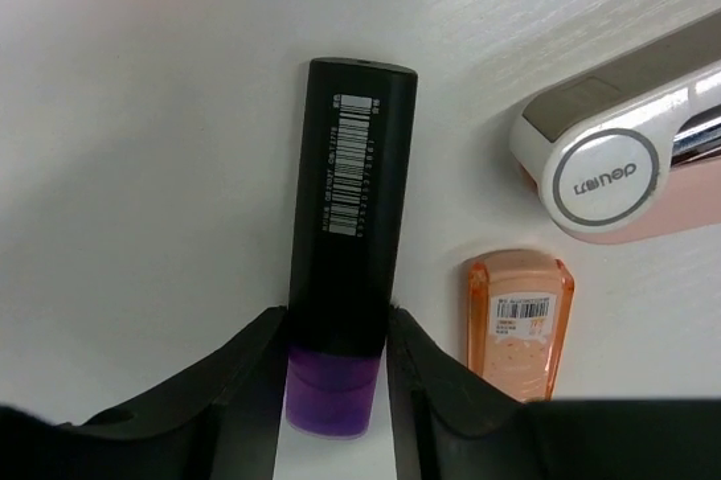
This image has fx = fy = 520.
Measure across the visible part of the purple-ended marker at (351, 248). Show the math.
Physical span: about 2.5 cm
Edges: (294, 242), (395, 253)
Span in the image = sqrt((395 - 294)^2 + (253 - 242)^2) = 102 px
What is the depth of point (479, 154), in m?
0.13
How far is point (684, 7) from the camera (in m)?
0.11
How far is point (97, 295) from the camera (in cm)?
14.9
